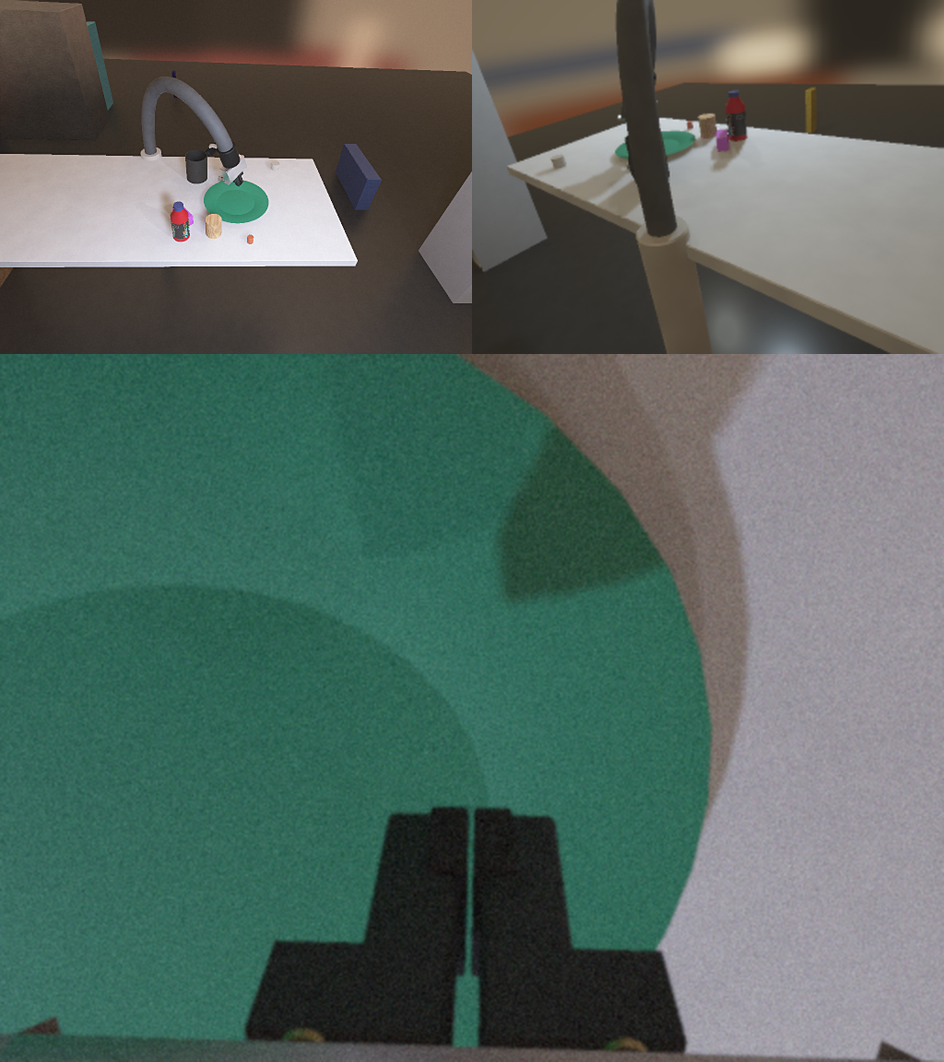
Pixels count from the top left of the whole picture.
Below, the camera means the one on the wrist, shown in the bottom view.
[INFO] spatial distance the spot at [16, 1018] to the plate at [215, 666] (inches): 3.8
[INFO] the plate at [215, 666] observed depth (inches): 6.4
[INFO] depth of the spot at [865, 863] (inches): 10.4
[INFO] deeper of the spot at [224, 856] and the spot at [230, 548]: spot at [224, 856]
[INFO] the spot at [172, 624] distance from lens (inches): 6.2
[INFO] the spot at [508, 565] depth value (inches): 6.5
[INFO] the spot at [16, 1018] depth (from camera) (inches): 7.4
